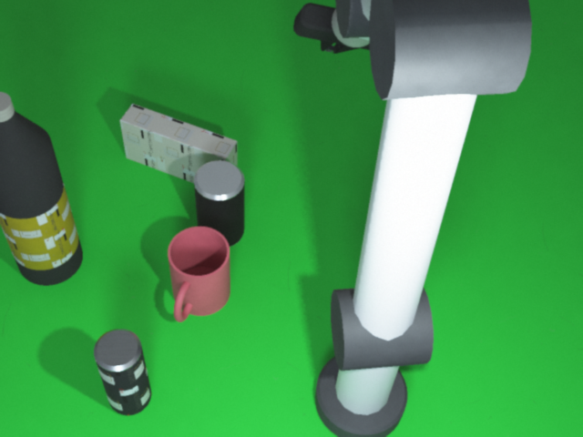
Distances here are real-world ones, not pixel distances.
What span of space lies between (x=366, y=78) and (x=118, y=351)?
2.203ft

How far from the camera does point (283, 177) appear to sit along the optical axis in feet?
4.13

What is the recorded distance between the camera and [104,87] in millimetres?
1348

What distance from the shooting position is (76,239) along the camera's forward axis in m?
1.11

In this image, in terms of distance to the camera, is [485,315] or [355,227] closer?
[485,315]

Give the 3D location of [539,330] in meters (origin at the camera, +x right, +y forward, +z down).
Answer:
(0.333, 1.126, 0.151)

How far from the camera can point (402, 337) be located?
85.5cm

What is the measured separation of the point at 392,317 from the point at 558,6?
928 millimetres

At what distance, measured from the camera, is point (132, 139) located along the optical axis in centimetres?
122.1

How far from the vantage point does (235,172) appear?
3.621ft

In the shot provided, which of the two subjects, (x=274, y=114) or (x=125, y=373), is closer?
(x=125, y=373)

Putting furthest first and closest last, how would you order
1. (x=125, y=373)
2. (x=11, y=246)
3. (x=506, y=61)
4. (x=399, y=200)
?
(x=11, y=246) > (x=125, y=373) > (x=399, y=200) > (x=506, y=61)

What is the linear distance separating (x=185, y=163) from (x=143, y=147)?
68 mm

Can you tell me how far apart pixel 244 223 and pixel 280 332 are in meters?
0.18

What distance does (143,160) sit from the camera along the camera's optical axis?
4.105 ft

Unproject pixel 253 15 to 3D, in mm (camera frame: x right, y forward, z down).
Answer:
(-66, 1465, -356)

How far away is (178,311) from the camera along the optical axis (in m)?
1.04
